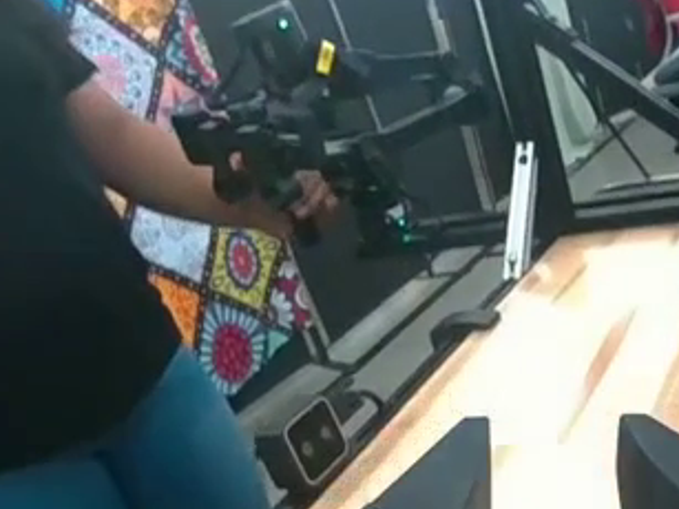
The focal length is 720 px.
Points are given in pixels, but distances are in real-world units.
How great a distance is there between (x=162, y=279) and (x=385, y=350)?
2.844 ft

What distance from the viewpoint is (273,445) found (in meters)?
0.441

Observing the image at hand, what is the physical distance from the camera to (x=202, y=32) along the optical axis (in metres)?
2.557

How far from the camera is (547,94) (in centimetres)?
71.6

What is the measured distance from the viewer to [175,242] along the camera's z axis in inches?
93.63

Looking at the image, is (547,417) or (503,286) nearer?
(547,417)

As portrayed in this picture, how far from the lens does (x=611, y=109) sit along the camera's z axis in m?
0.692

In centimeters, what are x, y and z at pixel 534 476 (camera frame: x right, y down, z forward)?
(10.9, 12.5, 38.5)

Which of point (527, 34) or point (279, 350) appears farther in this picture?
point (279, 350)

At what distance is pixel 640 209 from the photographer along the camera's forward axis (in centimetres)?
70.1

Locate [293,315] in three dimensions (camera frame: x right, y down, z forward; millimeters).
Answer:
(-159, 228, 2731)

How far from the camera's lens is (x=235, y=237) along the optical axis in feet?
8.385

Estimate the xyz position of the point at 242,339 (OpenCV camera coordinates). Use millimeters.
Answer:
(-315, 292, 2528)

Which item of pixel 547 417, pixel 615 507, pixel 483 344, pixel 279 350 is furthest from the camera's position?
pixel 279 350

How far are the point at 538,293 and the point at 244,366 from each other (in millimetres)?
1976

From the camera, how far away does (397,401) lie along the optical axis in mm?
531

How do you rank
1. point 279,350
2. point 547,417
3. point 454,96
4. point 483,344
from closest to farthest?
point 547,417 < point 483,344 < point 454,96 < point 279,350

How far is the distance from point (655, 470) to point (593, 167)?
2.348 ft

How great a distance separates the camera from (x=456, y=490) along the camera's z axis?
0.075m

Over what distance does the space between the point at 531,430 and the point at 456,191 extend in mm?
3265

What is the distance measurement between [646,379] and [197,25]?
235.1 centimetres

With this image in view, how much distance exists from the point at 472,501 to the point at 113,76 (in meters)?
2.360

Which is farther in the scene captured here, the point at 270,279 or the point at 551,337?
the point at 270,279
